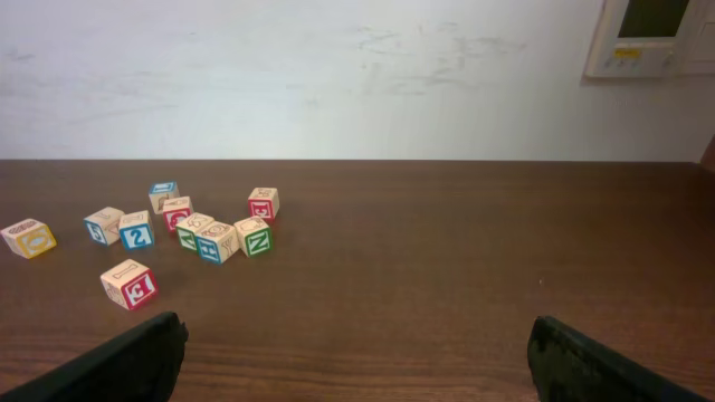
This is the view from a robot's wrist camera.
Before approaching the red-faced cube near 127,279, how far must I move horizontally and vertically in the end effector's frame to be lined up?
The gripper should go 20 centimeters left and 13 centimeters down.

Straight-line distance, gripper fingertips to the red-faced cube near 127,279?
Estimated at 31 centimeters.

